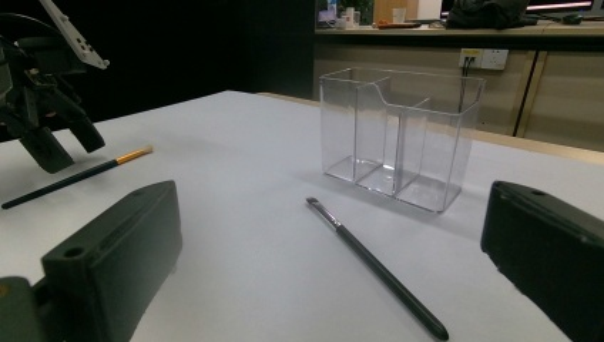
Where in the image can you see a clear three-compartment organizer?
(399, 134)

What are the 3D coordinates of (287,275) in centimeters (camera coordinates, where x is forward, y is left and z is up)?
(20.5, 1.0, -7.0)

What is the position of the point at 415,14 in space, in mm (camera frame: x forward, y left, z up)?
(2079, -768, 1050)

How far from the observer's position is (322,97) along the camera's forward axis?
291 mm

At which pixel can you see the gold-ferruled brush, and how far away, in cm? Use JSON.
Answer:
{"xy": [77, 174], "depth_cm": 34.7}

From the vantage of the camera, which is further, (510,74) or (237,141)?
(510,74)

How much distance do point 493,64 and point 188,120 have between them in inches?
50.15

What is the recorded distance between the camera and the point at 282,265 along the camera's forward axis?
21.3 cm

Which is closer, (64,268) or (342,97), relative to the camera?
(64,268)

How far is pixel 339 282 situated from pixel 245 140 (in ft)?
0.913

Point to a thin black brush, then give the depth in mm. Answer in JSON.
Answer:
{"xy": [378, 268], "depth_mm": 198}

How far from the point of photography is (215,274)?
0.210m

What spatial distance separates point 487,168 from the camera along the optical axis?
32.1 cm

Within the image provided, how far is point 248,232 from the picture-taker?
0.814ft

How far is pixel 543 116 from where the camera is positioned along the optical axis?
124.3 cm

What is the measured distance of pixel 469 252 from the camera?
8.41 inches

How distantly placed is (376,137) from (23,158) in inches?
17.80

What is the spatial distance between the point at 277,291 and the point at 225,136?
0.985 ft

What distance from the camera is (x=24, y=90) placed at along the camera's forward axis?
0.936ft

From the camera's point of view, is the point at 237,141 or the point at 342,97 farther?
the point at 237,141
